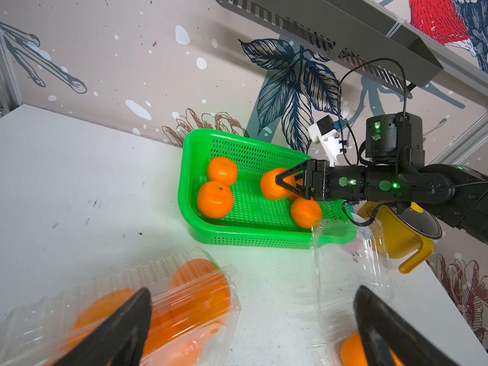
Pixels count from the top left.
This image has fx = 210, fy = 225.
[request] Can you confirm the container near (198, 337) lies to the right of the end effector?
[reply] nope
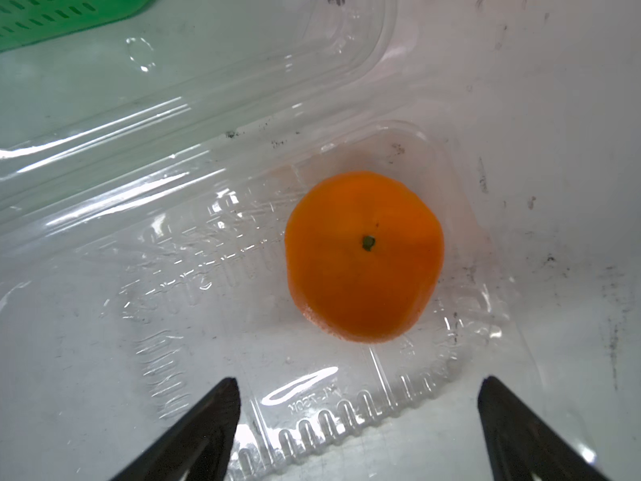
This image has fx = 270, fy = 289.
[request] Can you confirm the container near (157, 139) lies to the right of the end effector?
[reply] nope
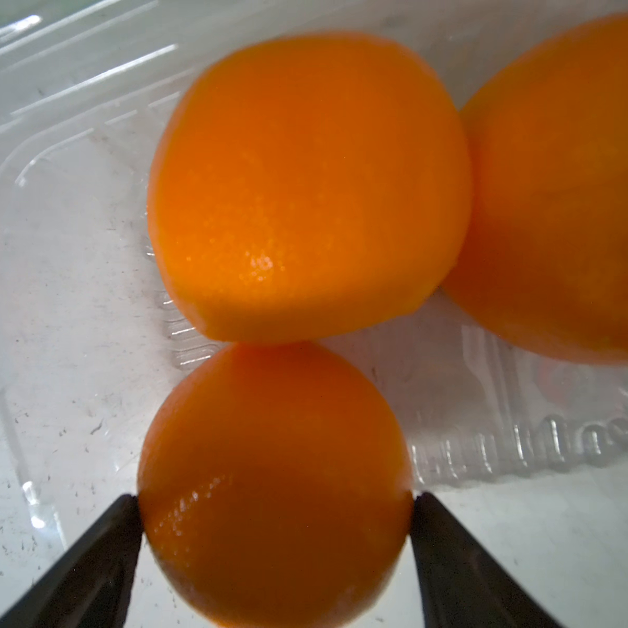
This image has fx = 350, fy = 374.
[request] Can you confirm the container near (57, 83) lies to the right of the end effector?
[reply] nope
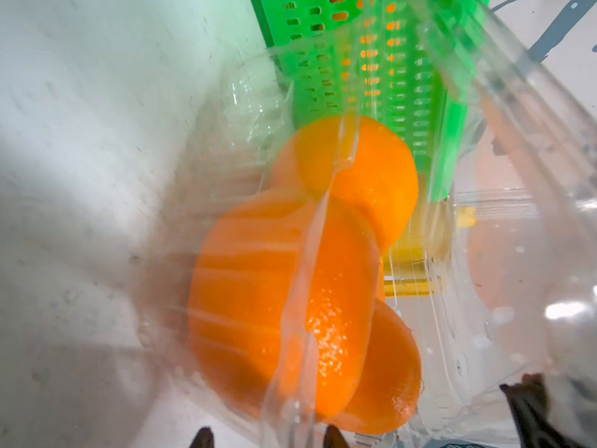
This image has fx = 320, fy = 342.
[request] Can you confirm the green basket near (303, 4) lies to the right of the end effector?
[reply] yep
